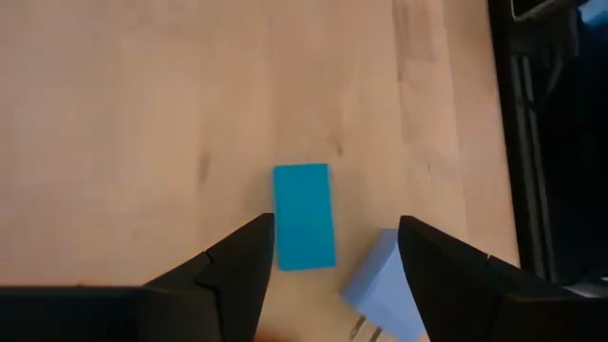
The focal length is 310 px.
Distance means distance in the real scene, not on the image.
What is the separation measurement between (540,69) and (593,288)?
0.590 ft

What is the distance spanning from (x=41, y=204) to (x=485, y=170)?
296mm

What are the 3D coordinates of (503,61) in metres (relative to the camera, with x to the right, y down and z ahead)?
(0.163, -0.094, 0.252)

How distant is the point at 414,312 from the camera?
0.596 feet

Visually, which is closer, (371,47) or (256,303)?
(256,303)

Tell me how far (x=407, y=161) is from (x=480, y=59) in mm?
116

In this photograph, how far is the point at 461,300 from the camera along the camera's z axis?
6.9cm

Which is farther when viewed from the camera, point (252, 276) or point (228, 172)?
point (228, 172)

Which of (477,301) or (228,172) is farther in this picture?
(228,172)

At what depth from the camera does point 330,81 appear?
218 millimetres

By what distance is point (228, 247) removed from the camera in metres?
0.077

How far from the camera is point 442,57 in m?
0.245

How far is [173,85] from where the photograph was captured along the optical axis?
19.2 centimetres

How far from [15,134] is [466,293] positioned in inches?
8.86

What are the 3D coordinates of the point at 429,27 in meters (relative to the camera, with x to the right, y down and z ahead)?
(0.099, -0.118, 0.246)

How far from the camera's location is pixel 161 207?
0.181 metres

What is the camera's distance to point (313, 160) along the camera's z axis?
0.207 meters
